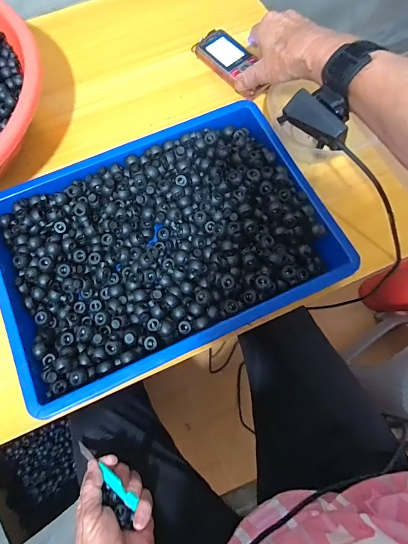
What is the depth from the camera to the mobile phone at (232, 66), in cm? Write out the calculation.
Opposite edges: (203, 37), (265, 90)
Actual size across the view: about 12.5 cm
Size in pixels = sqrt((265 - 203)^2 + (90 - 37)^2) = 82 px
Focal length: about 340 px
Depth = focal length * actual size / size in pixels = 340 * 12.5 / 82 = 51.8 cm
